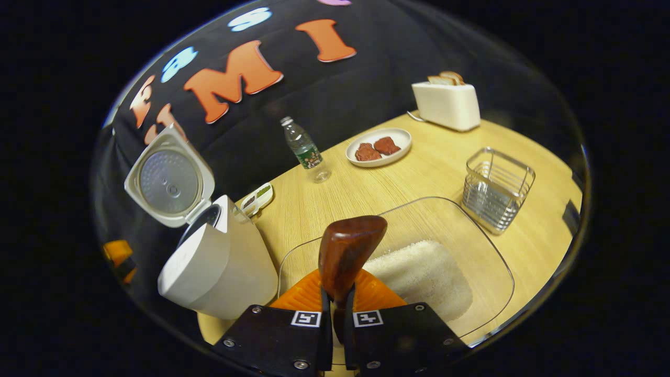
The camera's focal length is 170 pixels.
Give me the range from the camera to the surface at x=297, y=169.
64 cm
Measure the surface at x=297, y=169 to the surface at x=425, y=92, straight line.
56 cm
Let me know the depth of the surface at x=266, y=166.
66 cm
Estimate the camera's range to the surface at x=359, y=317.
6 cm
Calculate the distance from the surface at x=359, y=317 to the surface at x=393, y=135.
53 cm
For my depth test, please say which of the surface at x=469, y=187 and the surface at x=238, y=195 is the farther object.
The surface at x=238, y=195
